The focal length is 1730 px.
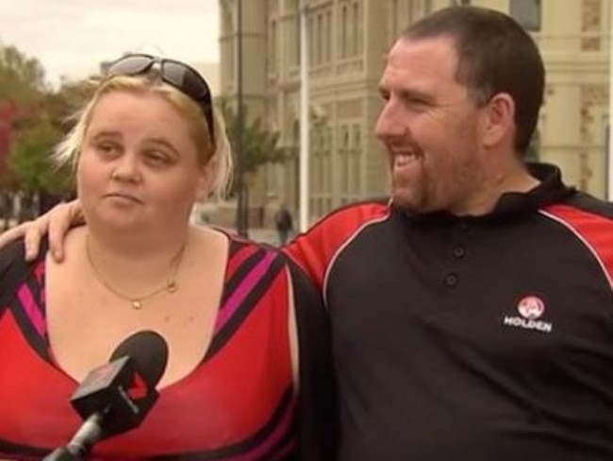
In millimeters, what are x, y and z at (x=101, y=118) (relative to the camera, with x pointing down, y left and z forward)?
(-235, 432, 3637)

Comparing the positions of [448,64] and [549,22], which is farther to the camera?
[549,22]

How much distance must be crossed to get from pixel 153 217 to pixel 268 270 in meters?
0.31

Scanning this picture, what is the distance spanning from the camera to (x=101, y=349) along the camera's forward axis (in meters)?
3.61

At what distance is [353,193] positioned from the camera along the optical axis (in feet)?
191

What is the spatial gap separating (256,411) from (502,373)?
0.55 meters

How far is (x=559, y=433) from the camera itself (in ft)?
12.3

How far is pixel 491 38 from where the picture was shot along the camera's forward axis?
390 cm

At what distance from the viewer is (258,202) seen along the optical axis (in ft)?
235

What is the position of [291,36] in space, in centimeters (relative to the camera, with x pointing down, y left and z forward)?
(-764, 58, 6812)

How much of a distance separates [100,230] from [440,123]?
0.80 meters

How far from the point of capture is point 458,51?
3.89 m

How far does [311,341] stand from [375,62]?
2109 inches

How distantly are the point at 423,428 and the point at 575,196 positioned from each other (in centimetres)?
67

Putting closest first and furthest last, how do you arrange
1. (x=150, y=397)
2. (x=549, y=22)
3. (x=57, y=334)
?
(x=150, y=397), (x=57, y=334), (x=549, y=22)

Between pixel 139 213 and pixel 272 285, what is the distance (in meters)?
0.36

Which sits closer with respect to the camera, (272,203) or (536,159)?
(536,159)

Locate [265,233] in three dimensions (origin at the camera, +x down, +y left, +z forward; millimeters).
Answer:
(121, 1508, 63500)

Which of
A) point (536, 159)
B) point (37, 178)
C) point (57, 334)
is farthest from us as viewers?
point (37, 178)

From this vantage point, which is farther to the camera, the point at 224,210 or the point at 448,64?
the point at 224,210

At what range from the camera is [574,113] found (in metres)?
41.8

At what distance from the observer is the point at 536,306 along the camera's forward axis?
3812 millimetres

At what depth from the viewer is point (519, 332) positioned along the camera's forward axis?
3775 millimetres
